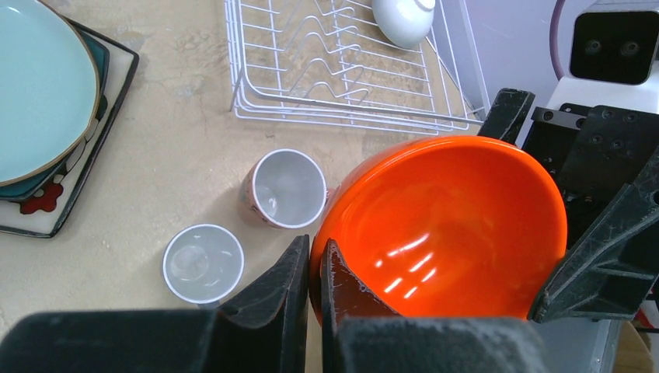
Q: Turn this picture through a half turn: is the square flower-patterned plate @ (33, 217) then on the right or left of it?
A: Right.
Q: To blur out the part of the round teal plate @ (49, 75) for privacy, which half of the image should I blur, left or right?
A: Left.
